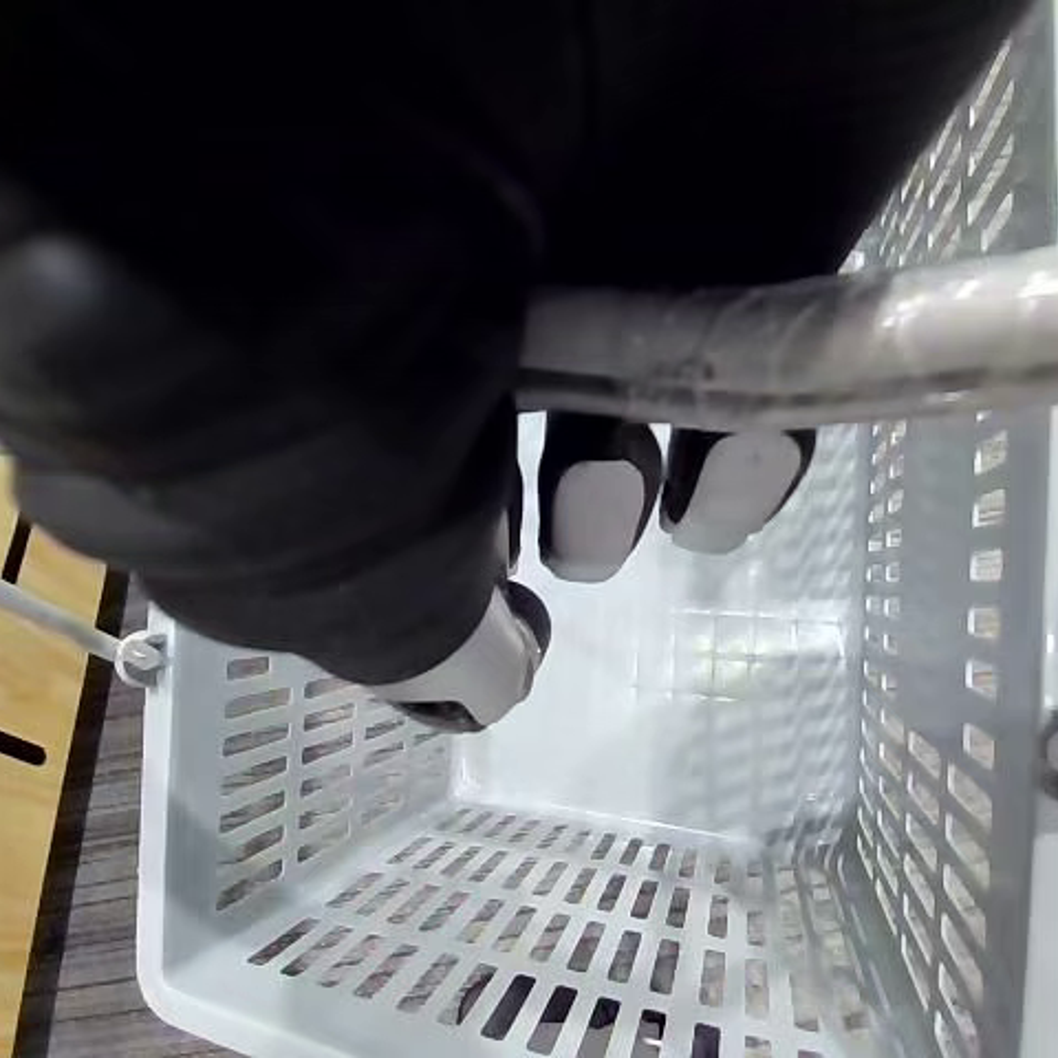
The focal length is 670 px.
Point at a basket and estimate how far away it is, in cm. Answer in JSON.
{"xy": [761, 827], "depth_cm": 34.5}
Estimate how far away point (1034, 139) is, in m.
0.143
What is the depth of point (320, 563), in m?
0.066
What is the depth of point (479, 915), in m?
0.280
